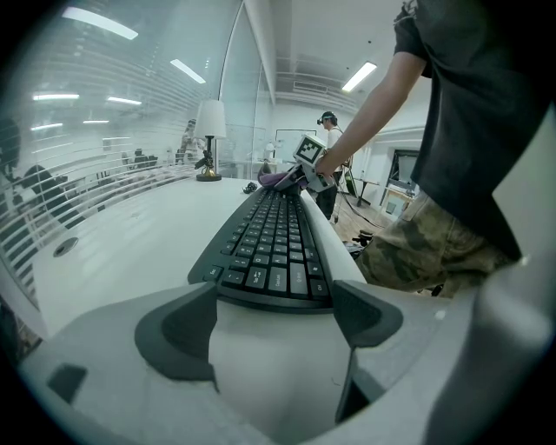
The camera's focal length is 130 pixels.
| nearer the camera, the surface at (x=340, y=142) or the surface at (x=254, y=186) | surface at (x=340, y=142) |
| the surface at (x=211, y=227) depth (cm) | 22.1 |
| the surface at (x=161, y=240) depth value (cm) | 16.6 |
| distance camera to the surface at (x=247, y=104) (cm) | 119.5 |
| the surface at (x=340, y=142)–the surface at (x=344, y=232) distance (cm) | 180.9 |
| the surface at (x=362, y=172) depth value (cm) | 344.0 |
